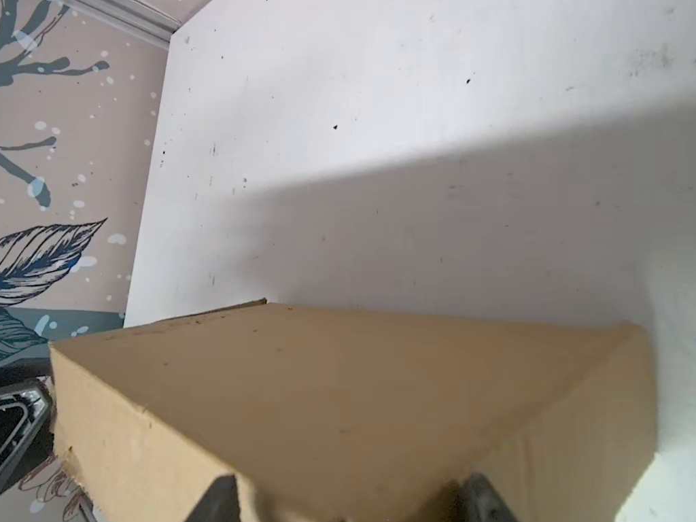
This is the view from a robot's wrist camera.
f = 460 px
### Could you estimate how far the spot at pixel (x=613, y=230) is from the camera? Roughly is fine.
21 cm

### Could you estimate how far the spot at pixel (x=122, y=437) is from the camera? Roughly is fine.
17 cm

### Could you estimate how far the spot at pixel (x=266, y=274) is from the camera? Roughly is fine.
43 cm

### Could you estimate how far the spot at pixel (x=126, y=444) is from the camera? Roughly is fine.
17 cm

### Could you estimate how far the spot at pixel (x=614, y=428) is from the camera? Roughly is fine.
16 cm

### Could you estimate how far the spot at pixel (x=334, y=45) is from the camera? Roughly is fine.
39 cm

